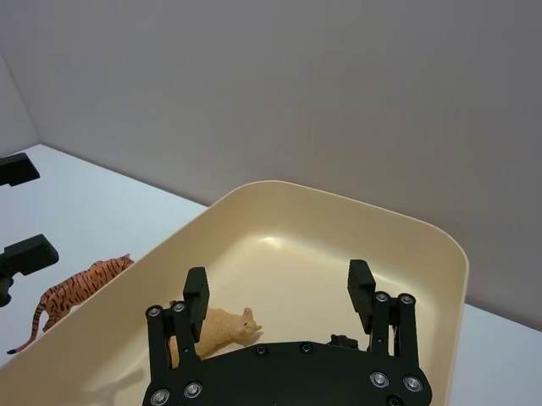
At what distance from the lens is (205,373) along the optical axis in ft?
0.354

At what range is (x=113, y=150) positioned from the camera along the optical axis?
554mm

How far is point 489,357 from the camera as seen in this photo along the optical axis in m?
0.295

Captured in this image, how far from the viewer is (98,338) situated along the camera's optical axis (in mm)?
278

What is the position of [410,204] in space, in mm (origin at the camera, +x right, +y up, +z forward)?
(137, -1, 331)

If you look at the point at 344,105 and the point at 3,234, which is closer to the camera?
the point at 344,105

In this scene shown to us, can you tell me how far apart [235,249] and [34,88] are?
1.642 ft

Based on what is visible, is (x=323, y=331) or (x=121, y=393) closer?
(x=121, y=393)

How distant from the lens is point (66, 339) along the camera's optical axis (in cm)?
25.3

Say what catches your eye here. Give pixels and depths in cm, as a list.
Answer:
- tan animal (221,325): 30.0 cm
- tiger (80,288): 33.0 cm

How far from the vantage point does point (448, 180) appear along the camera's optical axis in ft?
0.984

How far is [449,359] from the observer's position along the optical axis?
0.723ft

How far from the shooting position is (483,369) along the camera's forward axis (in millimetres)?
287

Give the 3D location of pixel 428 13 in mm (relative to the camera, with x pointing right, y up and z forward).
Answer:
(116, 142, 245)

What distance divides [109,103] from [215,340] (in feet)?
1.283

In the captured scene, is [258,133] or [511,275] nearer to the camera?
[511,275]

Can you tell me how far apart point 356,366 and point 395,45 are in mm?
251

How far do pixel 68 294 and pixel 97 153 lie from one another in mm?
335
